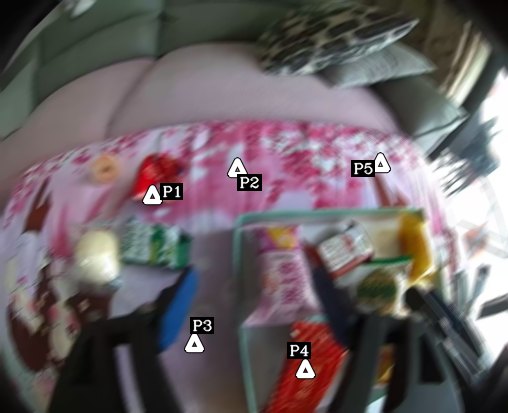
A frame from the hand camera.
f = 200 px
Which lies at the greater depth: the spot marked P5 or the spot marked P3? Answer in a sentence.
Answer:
The farther one is the spot marked P5.
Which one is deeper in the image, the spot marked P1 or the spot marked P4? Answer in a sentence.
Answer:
The spot marked P1 is the more distant one.
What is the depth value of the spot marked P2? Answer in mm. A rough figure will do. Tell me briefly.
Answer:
Looks like 248 mm.
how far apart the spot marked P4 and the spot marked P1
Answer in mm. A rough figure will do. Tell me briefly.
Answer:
About 219 mm.
